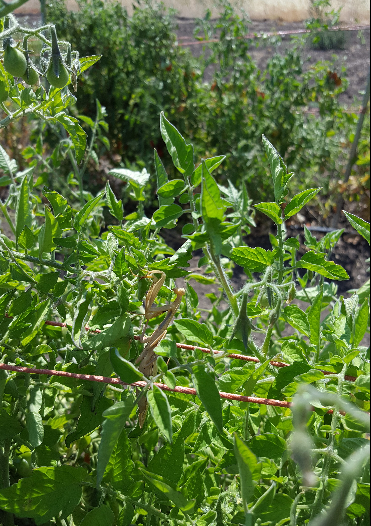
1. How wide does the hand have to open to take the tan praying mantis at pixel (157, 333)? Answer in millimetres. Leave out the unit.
13
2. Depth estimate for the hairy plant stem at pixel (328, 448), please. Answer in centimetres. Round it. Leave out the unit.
30
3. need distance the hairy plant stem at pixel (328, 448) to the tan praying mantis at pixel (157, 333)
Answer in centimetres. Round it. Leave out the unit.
11
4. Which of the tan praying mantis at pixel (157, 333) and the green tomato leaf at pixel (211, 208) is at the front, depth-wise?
green tomato leaf
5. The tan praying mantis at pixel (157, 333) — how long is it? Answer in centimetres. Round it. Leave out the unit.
9
